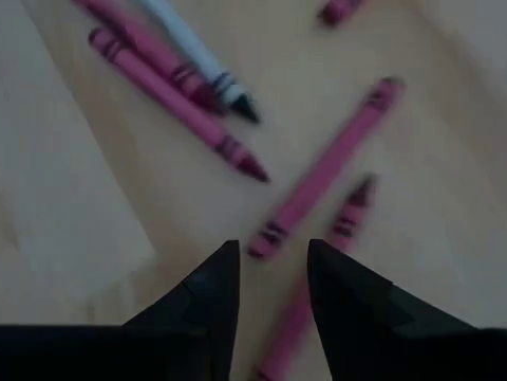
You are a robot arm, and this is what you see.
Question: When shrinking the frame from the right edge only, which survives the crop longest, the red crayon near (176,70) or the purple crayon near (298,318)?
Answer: the red crayon

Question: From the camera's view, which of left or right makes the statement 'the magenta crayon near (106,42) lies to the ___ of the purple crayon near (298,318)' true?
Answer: left

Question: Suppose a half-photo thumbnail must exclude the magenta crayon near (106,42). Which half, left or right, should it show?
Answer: right

